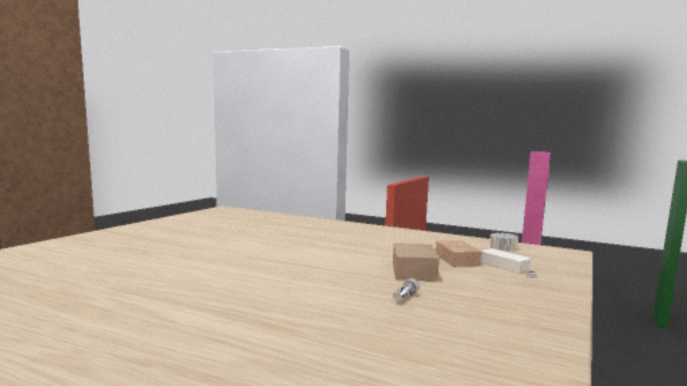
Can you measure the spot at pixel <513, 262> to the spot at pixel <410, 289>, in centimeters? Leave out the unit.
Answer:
20.1
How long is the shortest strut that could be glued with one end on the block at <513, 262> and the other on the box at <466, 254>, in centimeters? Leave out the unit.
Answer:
0.7
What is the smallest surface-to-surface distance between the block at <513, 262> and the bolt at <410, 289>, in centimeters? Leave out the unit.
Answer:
18.2
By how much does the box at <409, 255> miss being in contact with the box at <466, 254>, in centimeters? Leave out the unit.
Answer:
3.0
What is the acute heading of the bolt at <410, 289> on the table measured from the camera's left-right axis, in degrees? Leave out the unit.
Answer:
60
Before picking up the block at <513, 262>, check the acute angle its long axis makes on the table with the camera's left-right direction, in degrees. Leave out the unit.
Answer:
52
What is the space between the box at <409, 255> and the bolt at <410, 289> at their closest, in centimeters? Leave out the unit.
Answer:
4.5
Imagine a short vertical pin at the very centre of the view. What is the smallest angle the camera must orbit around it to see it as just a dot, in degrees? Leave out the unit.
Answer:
82
